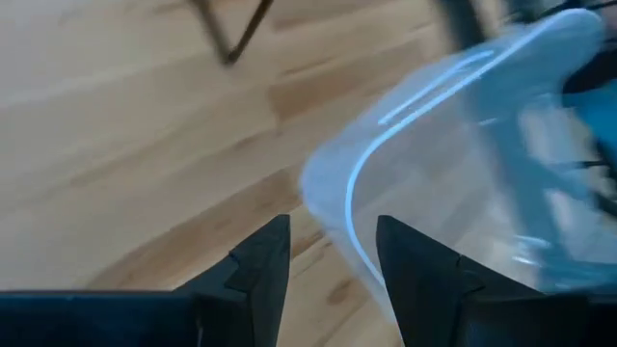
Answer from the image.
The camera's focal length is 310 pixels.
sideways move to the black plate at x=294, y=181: Not in frame.
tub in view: Yes.
